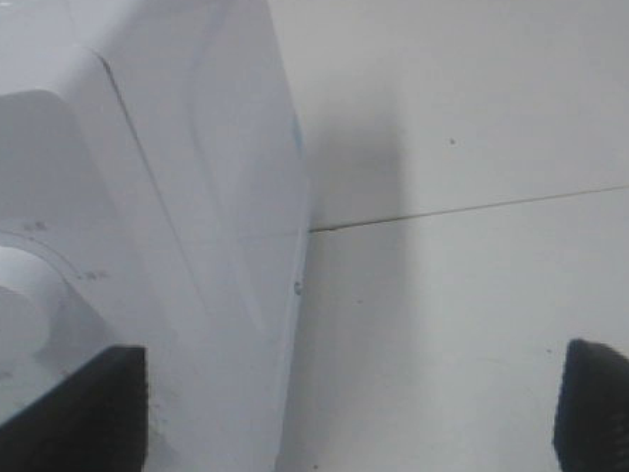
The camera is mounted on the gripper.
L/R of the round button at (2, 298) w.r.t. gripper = left
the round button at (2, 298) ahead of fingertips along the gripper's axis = 0.099 meters
